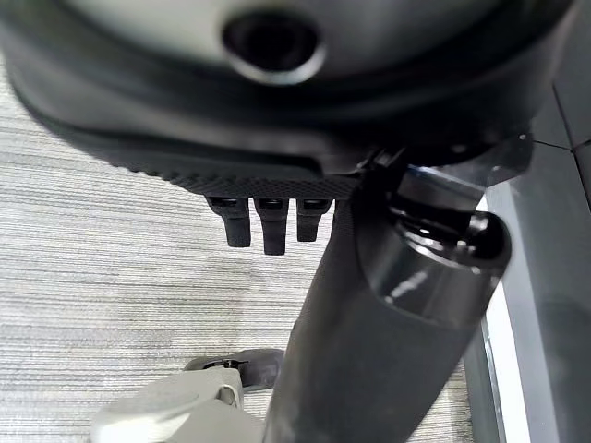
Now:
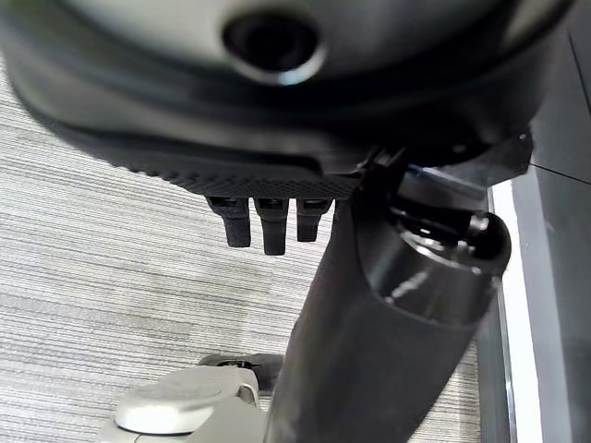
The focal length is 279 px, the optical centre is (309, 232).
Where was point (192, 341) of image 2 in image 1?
[175, 346]
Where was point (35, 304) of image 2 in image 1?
[6, 329]
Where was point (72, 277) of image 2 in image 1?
[40, 297]
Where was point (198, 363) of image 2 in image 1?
[184, 368]
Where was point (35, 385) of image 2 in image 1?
[19, 411]
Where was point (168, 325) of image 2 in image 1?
[148, 334]
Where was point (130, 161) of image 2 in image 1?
on the gripper
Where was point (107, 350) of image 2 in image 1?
[88, 367]
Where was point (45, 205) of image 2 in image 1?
[1, 226]
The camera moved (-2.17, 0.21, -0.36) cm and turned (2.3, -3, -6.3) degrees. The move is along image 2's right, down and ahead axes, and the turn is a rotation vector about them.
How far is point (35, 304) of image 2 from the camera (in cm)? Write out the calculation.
Same point in image 1: (6, 329)
Lens distortion: too large to triangulate
Depth ≈ 47.8 cm
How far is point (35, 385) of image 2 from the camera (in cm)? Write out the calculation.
Same point in image 1: (19, 411)
Lens distortion: too large to triangulate
Depth ≈ 45.4 cm
